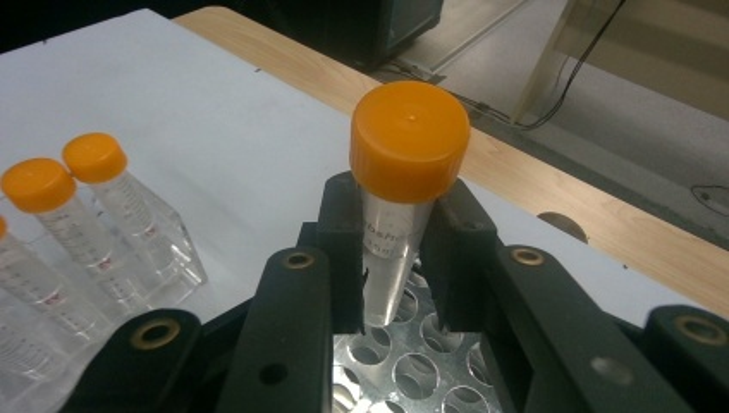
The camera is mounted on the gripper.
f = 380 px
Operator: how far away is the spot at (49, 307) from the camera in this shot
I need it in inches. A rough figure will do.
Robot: Around 7 inches.
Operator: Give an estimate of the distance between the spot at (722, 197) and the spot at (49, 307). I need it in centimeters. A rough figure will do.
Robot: roughly 199 centimeters
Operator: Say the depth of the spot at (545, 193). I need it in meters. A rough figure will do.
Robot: Looks like 0.37 meters.
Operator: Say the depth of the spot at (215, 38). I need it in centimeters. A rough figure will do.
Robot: 48 centimeters from the camera.
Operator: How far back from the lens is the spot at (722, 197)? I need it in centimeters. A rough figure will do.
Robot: About 144 centimeters from the camera.
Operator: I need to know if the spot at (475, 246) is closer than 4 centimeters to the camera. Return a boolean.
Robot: false
